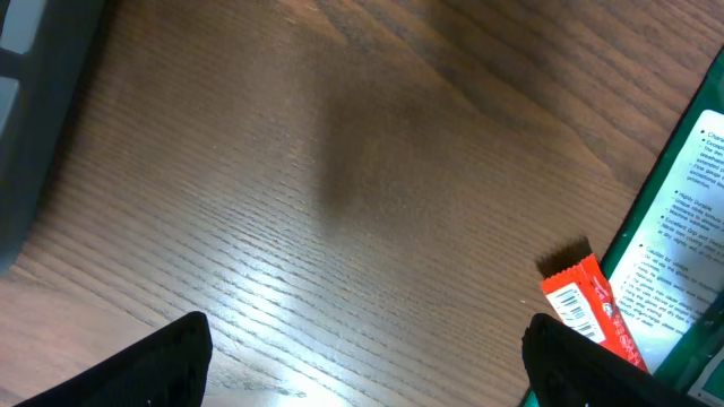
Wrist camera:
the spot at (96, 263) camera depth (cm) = 19.7
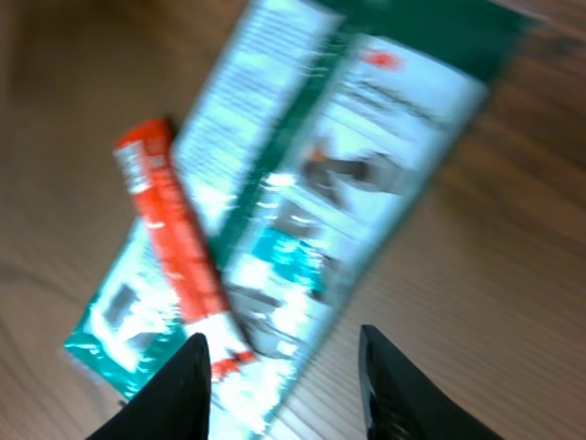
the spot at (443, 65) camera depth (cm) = 20.0
